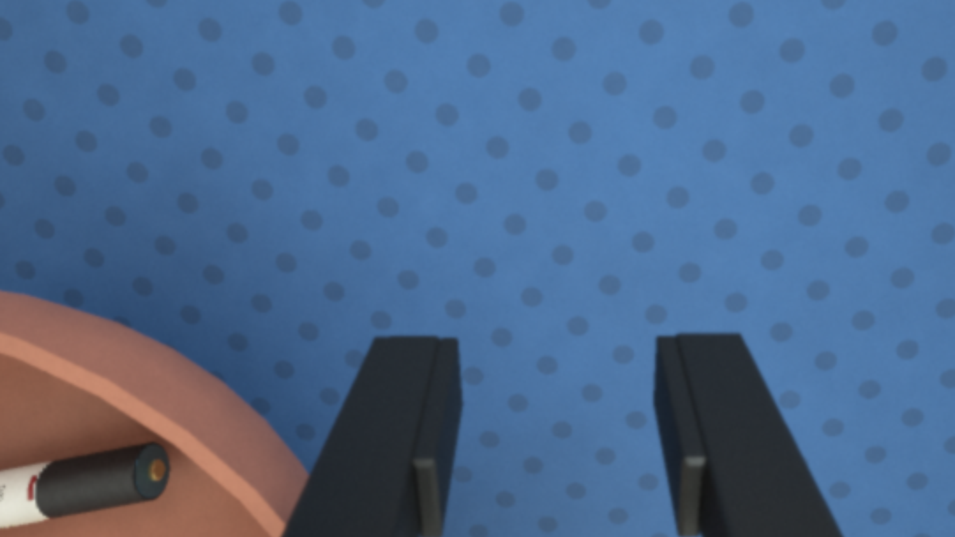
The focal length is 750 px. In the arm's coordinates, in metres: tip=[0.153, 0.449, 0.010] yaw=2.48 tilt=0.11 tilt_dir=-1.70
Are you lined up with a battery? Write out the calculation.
Battery: at (73, 486)
Spot straight below the gripper: (568, 236)
Error right in the picture ≈ -0.091 m
Error up in the picture ≈ -0.046 m
Picture right, in the arm's axes = (cos(yaw), sin(yaw)) = (cos(2.48), sin(2.48)) = (-0.789, 0.614)
Picture up, in the arm's axes = (-sin(yaw), cos(yaw)) = (-0.614, -0.789)
Move = error right × picture right + error up × picture up = -0.091 × (-0.789, 0.614) + (-0.046) × (-0.614, -0.789) = (0.100, -0.020) m
Target = tip + move = (0.153, 0.449) + (0.100, -0.020) = (0.253, 0.429) m
Distance to move = √(0.100² + (-0.020)²) = 0.102 m
Lined up (within 0.02 m)? 0.102 ≥ 0.02, so no
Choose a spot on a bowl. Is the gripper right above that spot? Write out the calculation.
Bowl: at (82, 424)
Spot straight below the gripper: (568, 236)
Error right in the picture ≈ -0.095 m
Error up in the picture ≈ -0.040 m
Picture right, in the arm's axes = (cos(yaw), sin(yaw)) = (cos(2.48), sin(2.48)) = (-0.789, 0.614)
Picture up, in the arm's axes = (-sin(yaw), cos(yaw)) = (-0.614, -0.789)
Move = error right × picture right + error up × picture up = -0.095 × (-0.789, 0.614) + (-0.040) × (-0.614, -0.789) = (0.100, -0.027) m
Target = tip + move = (0.153, 0.449) + (0.100, -0.027) = (0.253, 0.422) m
Distance to move = √(0.100² + (-0.027)²) = 0.104 m
Lined up (within 0.02 m)? 0.104 ≥ 0.02, so no
